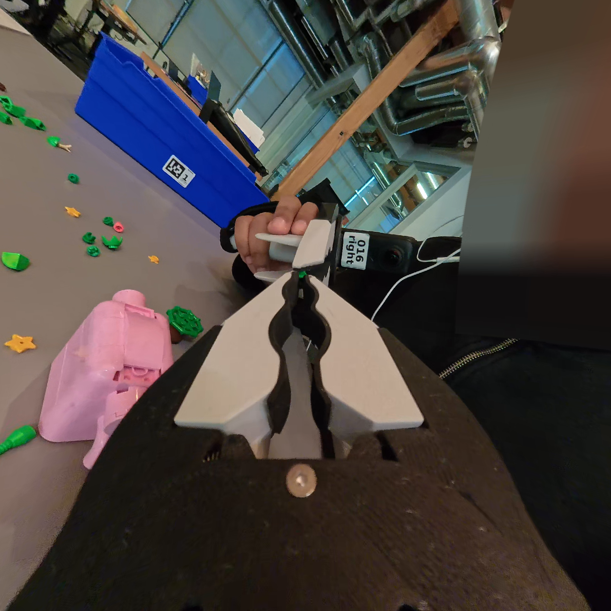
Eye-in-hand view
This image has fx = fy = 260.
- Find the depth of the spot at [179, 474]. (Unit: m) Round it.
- 0.05 metres.
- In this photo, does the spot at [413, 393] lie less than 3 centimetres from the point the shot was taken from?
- No.
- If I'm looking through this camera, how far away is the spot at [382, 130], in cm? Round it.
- 377 centimetres.
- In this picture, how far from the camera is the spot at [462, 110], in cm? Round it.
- 261 centimetres.
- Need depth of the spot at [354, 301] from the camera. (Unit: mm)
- 387 millimetres.
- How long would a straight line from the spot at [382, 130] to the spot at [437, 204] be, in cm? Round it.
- 169 centimetres.
